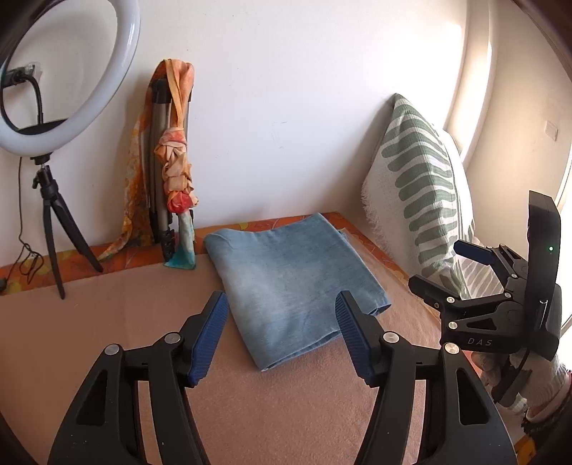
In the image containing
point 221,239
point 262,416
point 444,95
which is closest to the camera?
point 262,416

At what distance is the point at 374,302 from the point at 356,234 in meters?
0.29

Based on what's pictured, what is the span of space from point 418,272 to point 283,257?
0.39 meters

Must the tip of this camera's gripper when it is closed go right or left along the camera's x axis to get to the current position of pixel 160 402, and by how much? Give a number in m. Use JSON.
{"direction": "left", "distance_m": 0.034}

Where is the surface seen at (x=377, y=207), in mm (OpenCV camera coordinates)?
(266, -86, 575)

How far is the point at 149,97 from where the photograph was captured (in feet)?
0.71

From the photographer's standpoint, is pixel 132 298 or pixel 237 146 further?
pixel 237 146

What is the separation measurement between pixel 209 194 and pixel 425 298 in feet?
1.32

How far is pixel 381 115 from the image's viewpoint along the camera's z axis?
1.694ft

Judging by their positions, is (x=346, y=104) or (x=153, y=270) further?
(x=346, y=104)

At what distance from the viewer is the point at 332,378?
254mm

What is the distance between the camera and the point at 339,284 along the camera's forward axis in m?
0.35

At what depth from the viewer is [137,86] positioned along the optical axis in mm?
218

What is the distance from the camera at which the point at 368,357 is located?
0.222 ft

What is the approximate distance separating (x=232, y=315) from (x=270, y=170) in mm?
308

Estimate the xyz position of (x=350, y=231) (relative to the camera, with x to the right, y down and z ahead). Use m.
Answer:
(0.186, -0.017, 0.587)

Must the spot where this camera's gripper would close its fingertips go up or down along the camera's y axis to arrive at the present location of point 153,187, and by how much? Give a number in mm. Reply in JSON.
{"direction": "up", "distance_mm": 112}

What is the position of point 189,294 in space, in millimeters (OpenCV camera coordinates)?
(-142, 86, 311)

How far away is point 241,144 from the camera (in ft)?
1.28

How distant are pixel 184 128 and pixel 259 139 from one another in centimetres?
17.7

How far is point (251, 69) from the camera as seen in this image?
29.8 cm

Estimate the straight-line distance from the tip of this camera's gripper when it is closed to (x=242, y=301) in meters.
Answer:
0.18

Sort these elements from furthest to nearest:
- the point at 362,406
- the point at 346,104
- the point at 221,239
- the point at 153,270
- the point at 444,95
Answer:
the point at 444,95 → the point at 346,104 → the point at 221,239 → the point at 153,270 → the point at 362,406

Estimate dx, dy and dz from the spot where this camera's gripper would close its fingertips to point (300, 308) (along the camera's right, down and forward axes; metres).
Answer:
(0.027, 0.067, 0.179)

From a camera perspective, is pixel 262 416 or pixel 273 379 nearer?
pixel 262 416

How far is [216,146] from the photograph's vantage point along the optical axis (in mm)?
366

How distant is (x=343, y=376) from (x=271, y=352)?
0.371 ft
